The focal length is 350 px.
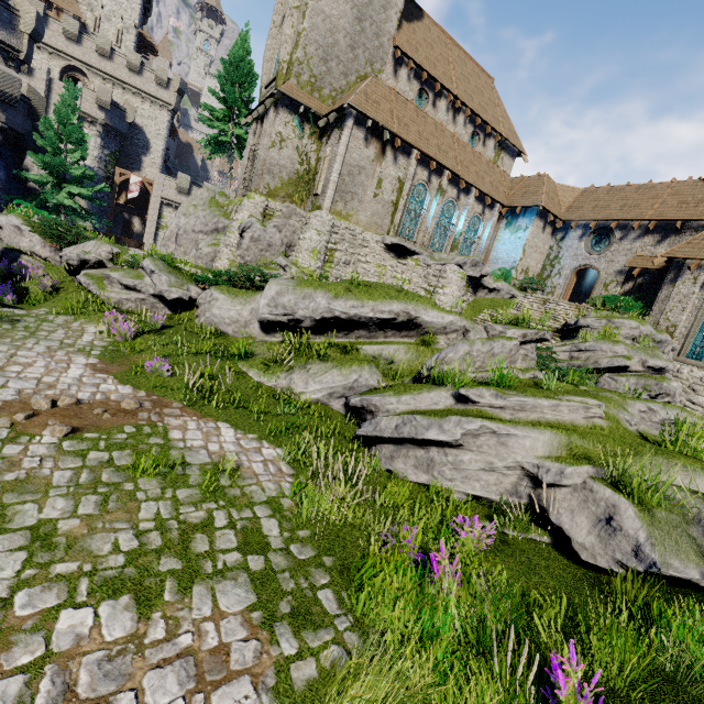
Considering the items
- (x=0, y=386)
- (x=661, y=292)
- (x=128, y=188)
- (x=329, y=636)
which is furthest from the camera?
(x=128, y=188)

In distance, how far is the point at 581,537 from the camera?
5.42 m

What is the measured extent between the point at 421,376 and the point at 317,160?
738 inches

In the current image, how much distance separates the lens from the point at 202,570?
4.03m

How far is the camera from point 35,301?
12.8 metres

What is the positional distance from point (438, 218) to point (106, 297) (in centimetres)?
2088

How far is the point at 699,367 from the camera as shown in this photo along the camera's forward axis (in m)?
17.6

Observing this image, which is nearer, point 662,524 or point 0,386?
point 662,524

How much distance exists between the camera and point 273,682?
3107mm

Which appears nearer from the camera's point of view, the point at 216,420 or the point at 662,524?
the point at 662,524

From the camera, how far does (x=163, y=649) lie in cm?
316

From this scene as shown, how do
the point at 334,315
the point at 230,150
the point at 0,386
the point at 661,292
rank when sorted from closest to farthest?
1. the point at 0,386
2. the point at 334,315
3. the point at 661,292
4. the point at 230,150

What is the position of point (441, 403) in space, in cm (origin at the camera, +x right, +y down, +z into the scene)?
(203, 116, 796)

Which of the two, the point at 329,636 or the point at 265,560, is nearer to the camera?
the point at 329,636

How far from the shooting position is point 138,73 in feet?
142

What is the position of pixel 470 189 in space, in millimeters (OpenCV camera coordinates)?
(8666, -11891, 25797)

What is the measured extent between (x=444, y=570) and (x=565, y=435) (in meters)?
3.58

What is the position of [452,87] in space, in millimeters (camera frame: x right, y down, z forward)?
(7358, -19341, 25734)

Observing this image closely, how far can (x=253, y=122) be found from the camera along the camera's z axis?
79.5 ft

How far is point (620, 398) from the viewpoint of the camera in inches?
320

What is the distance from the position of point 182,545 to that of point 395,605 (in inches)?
105

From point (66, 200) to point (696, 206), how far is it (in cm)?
3928

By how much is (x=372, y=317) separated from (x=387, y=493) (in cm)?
616
